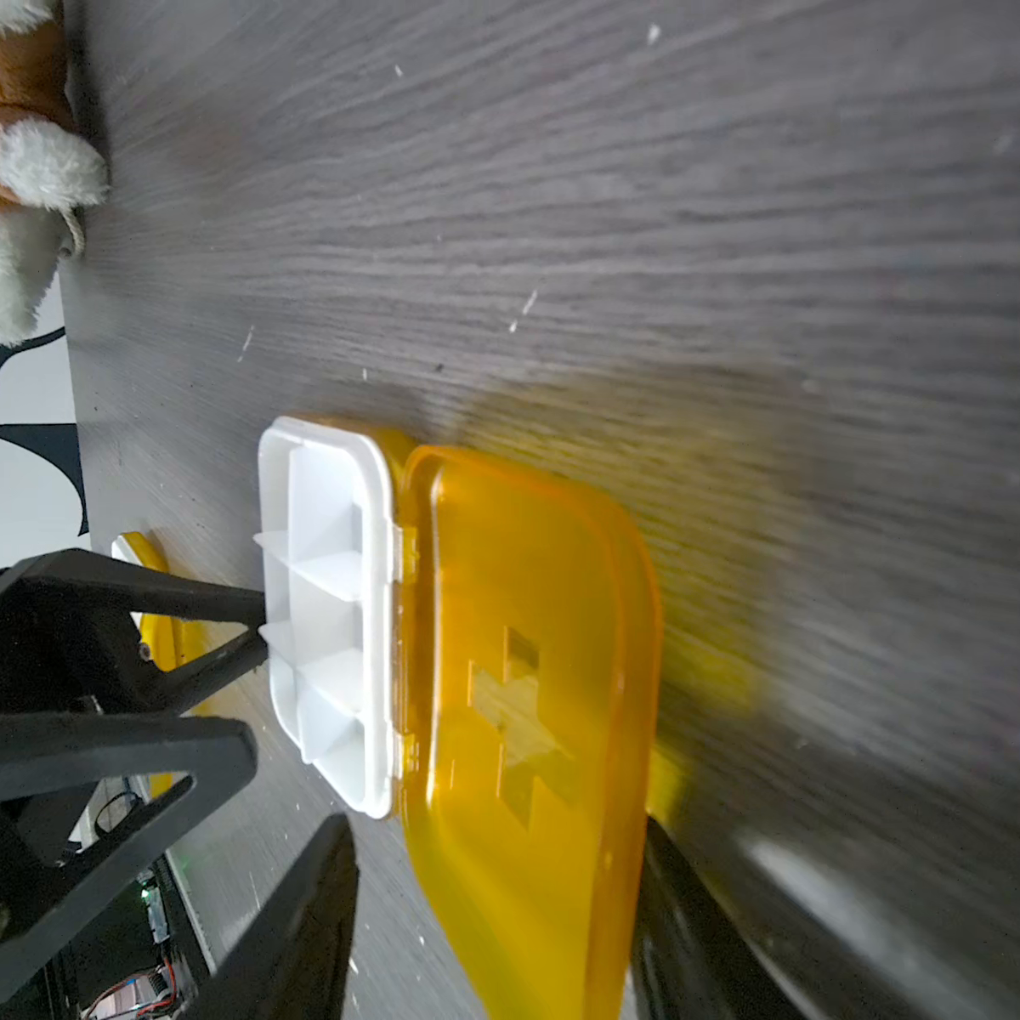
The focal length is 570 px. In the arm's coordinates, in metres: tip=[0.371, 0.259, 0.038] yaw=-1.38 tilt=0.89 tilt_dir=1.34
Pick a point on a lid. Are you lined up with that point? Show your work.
Lid: pixel (533, 661)
Going straight down, the gripper lands at: (601, 782)
Error right in the picture ≈ -0.004 m
Error up in the picture ≈ 0.026 m
Picture right, in the arm's axes = (cos(yaw), sin(yaw)) = (cos(-1.38), sin(-1.38)) = (0.190, -0.982)
Picture up, in the arm's axes = (-sin(yaw), cos(yaw)) = (0.982, 0.190)
Move = error right × picture right + error up × picture up = -0.004 × (0.190, -0.982) + 0.026 × (0.982, 0.190) = (0.025, 0.009) m
Goal = tip + move = (0.371, 0.259) + (0.025, 0.009) = (0.396, 0.268) m
Distance to move = √(0.025² + 0.009²) = 0.027 m
Lined up (within 0.02 m)? 0.027 ≥ 0.02, so no
